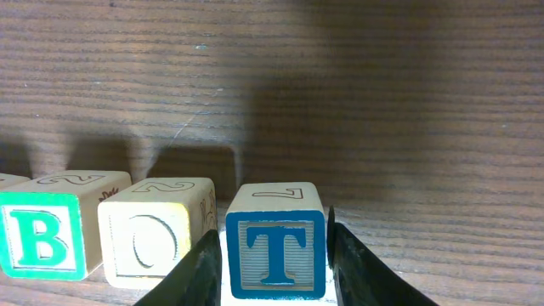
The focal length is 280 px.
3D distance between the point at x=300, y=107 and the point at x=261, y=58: 2.4 centimetres
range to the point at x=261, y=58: 10.4 centimetres
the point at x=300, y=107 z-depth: 10.6 centimetres
